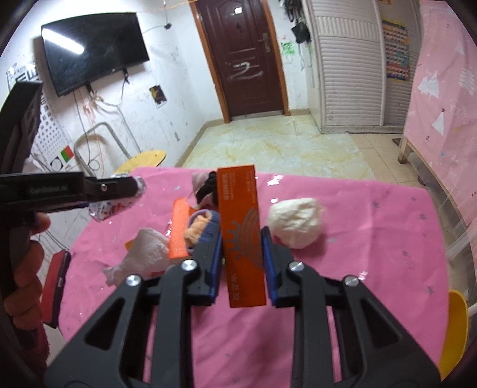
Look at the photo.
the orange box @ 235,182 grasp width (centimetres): 2
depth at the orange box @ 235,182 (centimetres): 11
